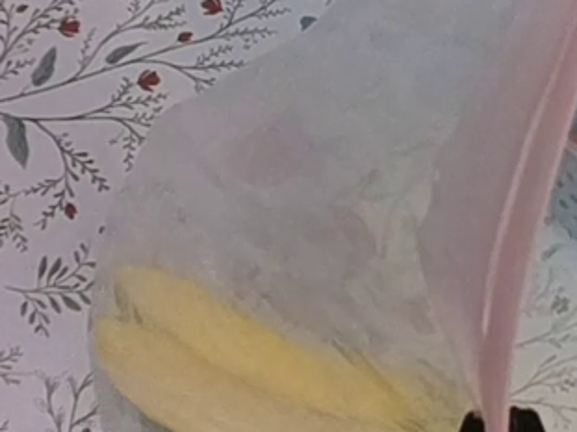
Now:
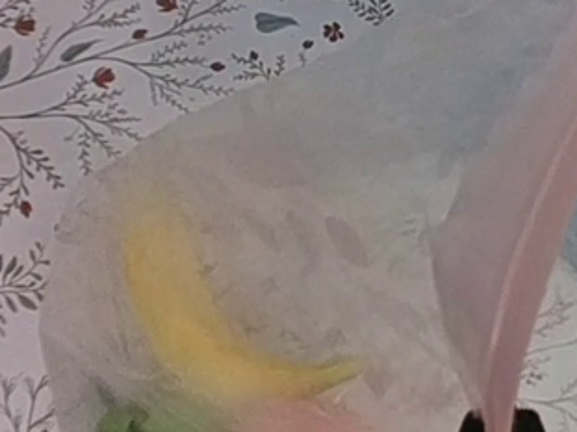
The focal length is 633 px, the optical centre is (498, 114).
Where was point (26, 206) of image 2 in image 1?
[71, 208]
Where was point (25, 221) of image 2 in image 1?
[69, 223]
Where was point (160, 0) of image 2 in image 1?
[205, 3]
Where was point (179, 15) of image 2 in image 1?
[224, 18]
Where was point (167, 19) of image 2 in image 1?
[213, 22]
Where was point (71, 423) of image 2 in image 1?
[113, 422]
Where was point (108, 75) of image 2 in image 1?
[153, 77]
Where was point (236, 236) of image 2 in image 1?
[281, 243]
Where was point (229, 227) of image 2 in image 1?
[274, 234]
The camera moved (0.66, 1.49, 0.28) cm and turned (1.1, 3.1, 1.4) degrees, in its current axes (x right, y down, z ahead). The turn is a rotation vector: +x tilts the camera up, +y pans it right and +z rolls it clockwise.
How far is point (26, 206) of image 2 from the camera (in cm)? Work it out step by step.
Same point in image 1: (71, 208)
Lens distortion: too large to triangulate
Estimated depth ≈ 30.3 cm
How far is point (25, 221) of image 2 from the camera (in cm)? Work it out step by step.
Same point in image 1: (69, 223)
Lens distortion: too large to triangulate
Estimated depth ≈ 29.9 cm
